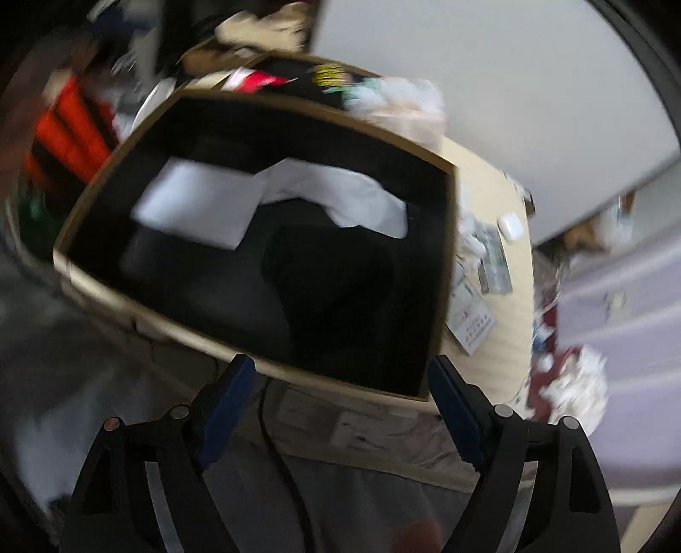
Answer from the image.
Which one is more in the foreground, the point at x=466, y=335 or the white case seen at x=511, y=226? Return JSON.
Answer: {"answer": "point at x=466, y=335"}
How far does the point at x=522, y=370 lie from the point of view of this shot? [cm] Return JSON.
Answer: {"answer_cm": 28.5}
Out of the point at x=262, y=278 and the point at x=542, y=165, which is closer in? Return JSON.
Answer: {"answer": "point at x=262, y=278"}
